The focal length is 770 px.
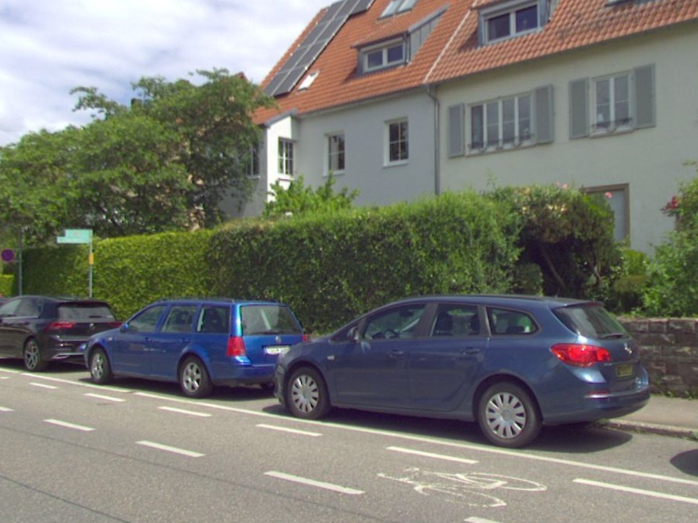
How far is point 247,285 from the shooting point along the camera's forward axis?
1650 cm

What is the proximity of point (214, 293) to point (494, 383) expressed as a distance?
10445 mm

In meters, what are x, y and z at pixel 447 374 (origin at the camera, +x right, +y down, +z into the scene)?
(1.02, 1.14, 7.89)

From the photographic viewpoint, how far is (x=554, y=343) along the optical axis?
7.32m

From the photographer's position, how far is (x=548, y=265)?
15.1 m

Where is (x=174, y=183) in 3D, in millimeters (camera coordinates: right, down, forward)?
(-5122, -2224, 22627)

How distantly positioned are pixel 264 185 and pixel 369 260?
13.5 meters

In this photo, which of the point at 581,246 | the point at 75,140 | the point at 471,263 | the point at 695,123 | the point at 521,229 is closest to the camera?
the point at 471,263

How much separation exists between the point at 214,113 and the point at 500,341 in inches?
760

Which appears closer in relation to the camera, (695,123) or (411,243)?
(411,243)

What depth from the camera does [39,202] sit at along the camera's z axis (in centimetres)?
2180

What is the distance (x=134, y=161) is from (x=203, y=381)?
41.7 feet

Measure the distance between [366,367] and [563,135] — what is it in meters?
14.1

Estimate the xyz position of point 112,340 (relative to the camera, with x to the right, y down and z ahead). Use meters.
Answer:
(-3.83, 1.24, 12.49)

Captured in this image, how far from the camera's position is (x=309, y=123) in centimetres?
2754

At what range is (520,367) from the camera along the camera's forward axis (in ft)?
24.2

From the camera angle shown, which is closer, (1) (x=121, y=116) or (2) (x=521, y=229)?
(2) (x=521, y=229)

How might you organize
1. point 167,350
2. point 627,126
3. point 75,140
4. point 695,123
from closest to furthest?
point 167,350, point 695,123, point 627,126, point 75,140

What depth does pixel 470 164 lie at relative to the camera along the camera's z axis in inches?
897

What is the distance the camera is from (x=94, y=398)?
37.5ft

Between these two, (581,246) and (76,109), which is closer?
(581,246)

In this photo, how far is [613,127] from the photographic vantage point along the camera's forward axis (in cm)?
1981

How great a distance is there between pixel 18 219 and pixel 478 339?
57.2 ft
